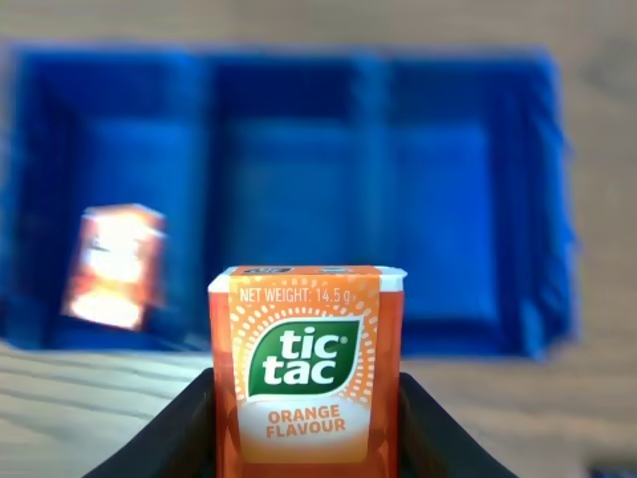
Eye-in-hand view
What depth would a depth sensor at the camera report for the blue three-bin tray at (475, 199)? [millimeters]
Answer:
303 millimeters
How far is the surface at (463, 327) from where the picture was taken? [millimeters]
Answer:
285 millimeters
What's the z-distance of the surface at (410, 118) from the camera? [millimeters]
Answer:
299 millimeters
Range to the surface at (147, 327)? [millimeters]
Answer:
256 millimeters
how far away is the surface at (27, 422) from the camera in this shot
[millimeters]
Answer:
269 millimeters
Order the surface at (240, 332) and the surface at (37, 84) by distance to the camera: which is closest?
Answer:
the surface at (240, 332)
